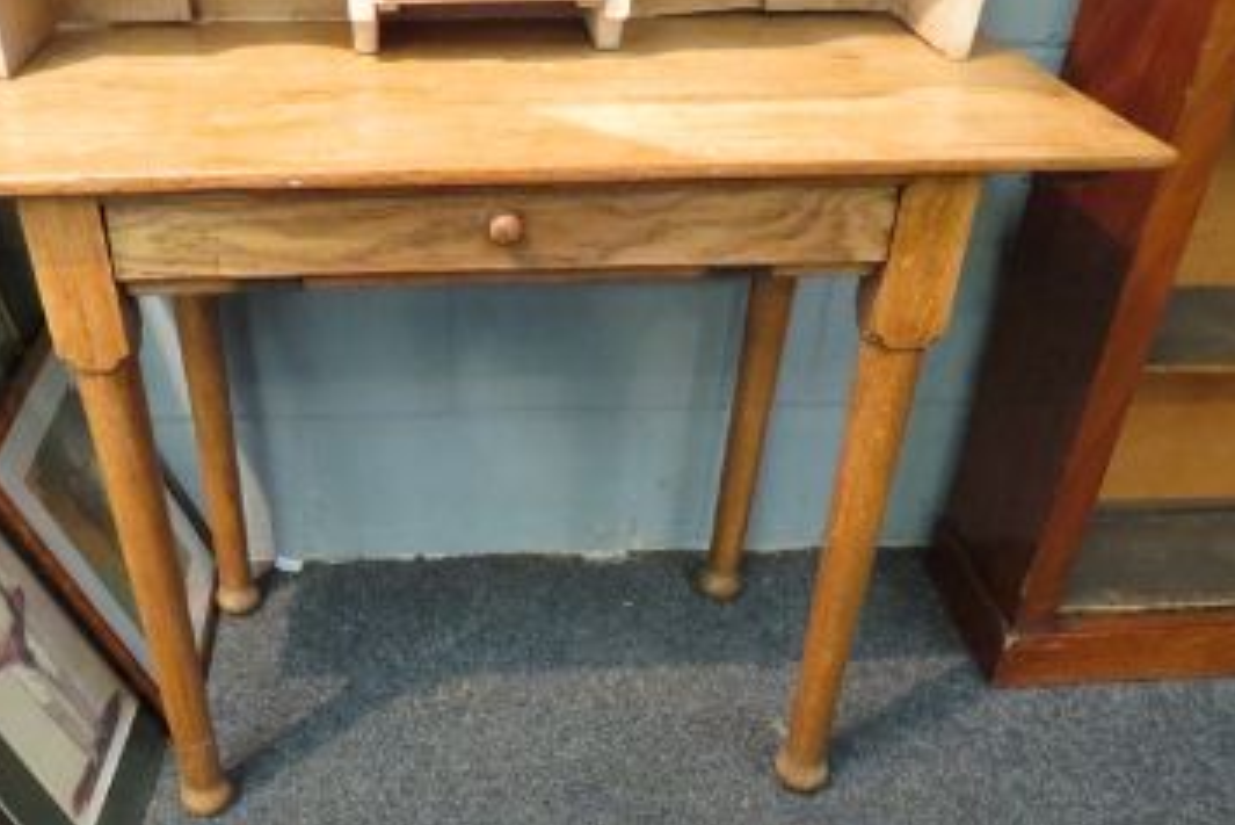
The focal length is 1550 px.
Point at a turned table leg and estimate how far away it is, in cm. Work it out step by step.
Position in the image: (126, 464)
Endpoints: (57, 200), (217, 812)
Span in the image = sqrt((217 - 57)^2 + (812 - 200)^2) = 633 px
Actual span: about 58.0 cm
Distance = focal length * actual span / span in the image = 1550 * 58.0 / 633 = 142.0 cm
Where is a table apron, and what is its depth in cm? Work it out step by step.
Position in the image: (502, 231)
Endpoints: (113, 238), (892, 224)
Span in the image = sqrt((892 - 113)^2 + (238 - 224)^2) = 779 px
Actual span: about 66.3 cm
Distance = focal length * actual span / span in the image = 1550 * 66.3 / 779 = 131.9 cm
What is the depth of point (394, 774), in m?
1.797
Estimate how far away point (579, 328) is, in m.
1.937
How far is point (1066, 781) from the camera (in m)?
1.790
